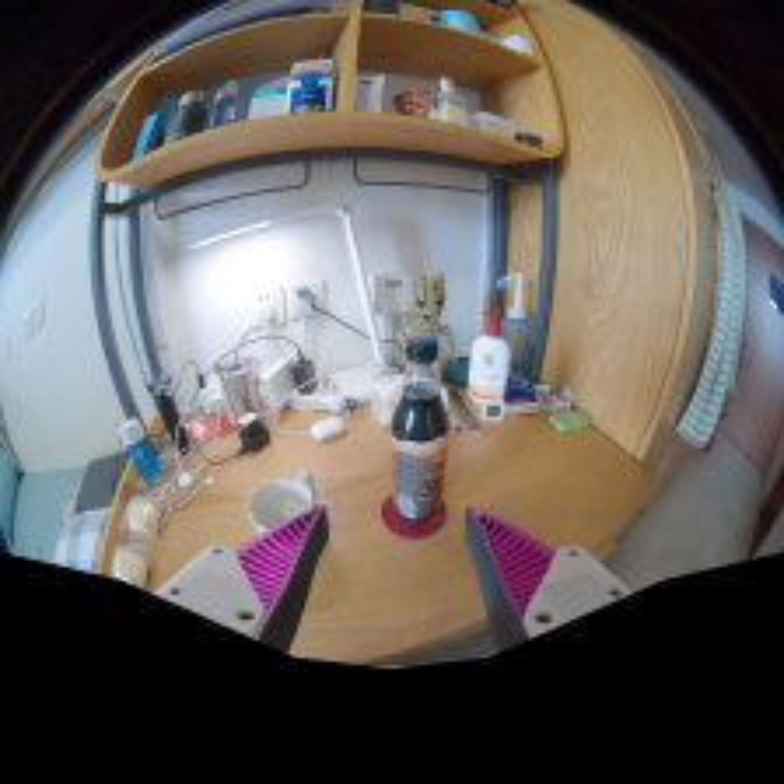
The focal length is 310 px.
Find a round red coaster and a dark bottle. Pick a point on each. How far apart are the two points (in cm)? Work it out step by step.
Round red coaster: at (411, 530), depth ≈ 36.5 cm
Dark bottle: at (421, 425), depth ≈ 30.1 cm
Offset in the image plane ≈ 14.6 cm
Depth offset = 36.5 - 30.1 = 6.4 cm
Straight-line distance = sqrt(offset in the image plane^2 + depth offset^2) = sqrt(14.6^2 + 6.4^2) = 15.9 cm
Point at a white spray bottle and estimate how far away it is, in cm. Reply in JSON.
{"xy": [519, 334], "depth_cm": 63.8}
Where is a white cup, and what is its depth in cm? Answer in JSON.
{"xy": [274, 505], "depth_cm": 36.1}
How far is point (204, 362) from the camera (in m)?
0.62
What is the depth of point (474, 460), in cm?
48.0
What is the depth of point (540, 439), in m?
0.51
